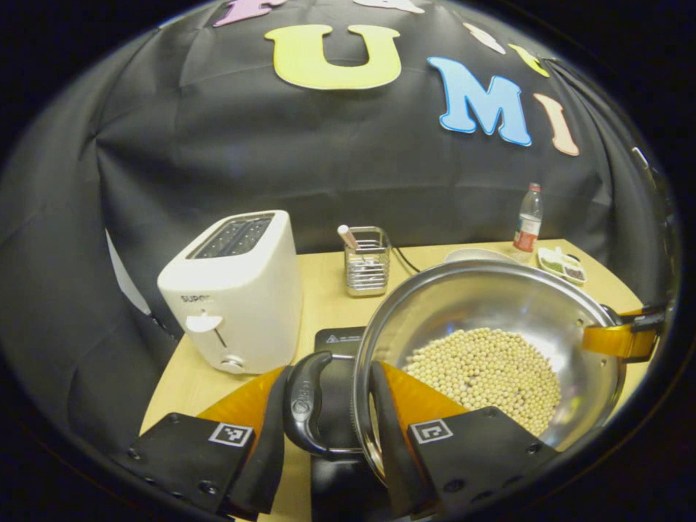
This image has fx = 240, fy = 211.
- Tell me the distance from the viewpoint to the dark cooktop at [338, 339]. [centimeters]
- Around 25.1 centimeters
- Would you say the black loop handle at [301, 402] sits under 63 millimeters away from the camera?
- No
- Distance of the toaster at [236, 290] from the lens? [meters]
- Around 0.175 meters
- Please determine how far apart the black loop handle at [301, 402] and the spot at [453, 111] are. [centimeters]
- Around 72.5 centimeters
